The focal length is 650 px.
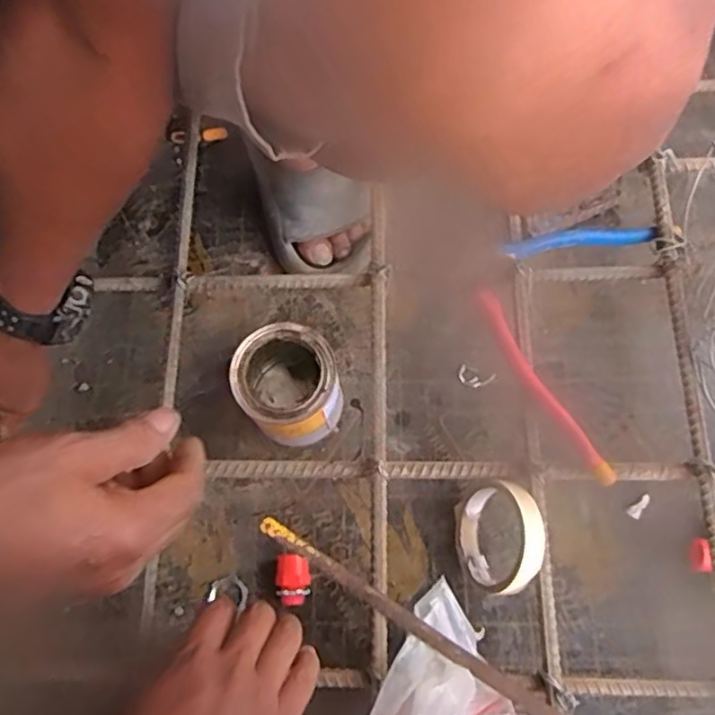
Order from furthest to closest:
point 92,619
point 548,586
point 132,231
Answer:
point 132,231 > point 92,619 > point 548,586

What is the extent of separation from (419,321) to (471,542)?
0.211m

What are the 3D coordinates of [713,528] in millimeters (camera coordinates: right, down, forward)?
(271, 130, 491)

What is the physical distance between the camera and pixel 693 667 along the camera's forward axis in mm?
516

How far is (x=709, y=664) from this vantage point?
51.5cm

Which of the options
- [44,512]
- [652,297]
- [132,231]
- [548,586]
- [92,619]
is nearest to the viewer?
[44,512]

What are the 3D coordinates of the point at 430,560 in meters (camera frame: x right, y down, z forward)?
(0.063, 0.175, 0.559)

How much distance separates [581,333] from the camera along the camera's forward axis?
0.618 meters

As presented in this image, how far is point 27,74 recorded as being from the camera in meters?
0.307

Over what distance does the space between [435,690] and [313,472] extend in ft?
0.599

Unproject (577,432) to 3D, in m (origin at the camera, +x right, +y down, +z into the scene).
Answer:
(0.176, 0.060, 0.517)

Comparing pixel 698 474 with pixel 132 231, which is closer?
pixel 698 474

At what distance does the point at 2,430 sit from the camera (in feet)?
1.757

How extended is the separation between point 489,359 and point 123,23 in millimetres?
431

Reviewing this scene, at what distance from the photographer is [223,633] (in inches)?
16.14

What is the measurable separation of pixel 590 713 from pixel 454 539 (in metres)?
0.168

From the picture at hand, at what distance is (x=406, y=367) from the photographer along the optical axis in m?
0.614

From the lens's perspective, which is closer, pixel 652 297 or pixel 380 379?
pixel 380 379

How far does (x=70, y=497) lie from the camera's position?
278 millimetres

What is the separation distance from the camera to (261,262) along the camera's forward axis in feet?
2.137

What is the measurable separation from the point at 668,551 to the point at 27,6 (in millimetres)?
586

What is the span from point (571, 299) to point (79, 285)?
43.8 cm
